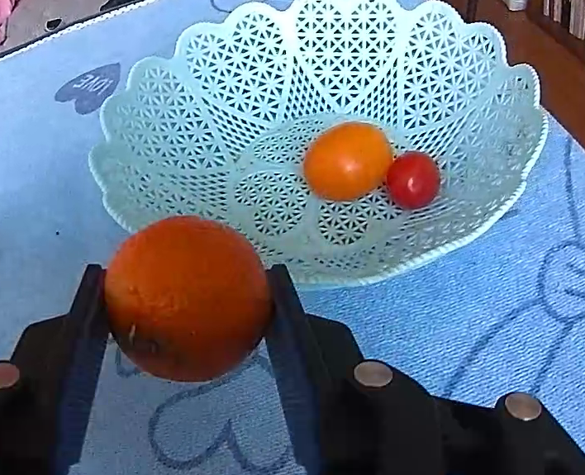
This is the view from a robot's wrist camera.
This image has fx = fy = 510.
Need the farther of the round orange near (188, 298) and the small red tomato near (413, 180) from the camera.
small red tomato

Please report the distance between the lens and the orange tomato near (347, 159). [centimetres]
23.1

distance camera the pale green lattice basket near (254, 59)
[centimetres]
30.2

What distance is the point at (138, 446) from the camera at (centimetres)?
19.0

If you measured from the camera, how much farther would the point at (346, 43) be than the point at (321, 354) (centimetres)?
21.1

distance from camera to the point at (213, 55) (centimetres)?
29.2

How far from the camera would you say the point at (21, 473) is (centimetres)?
6.1

